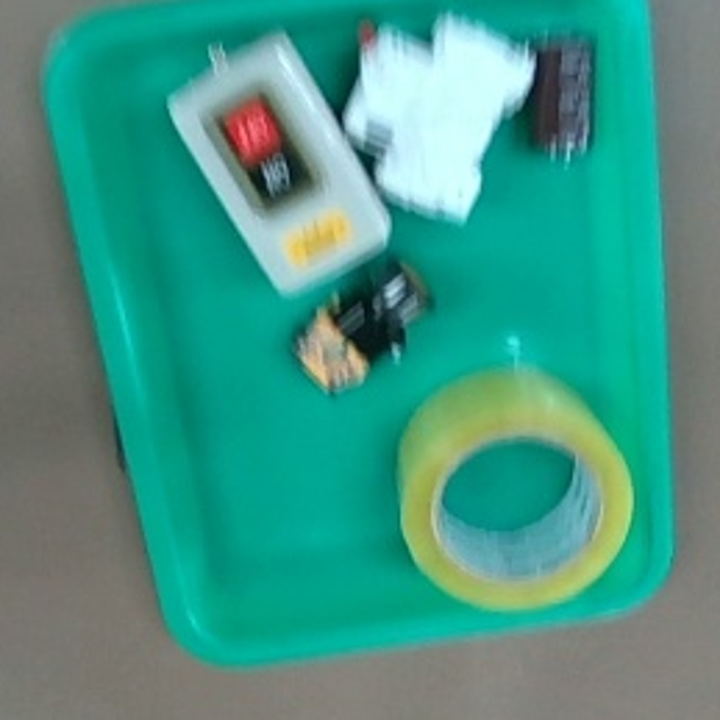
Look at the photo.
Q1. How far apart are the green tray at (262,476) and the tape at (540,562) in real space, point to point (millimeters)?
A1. Roughly 147 mm.

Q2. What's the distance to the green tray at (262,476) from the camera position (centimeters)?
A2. Roughly 55.8 cm.

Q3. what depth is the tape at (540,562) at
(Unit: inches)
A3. Roughly 21.2 in.

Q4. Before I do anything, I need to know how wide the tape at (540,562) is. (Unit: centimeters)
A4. Roughly 11.1 cm.

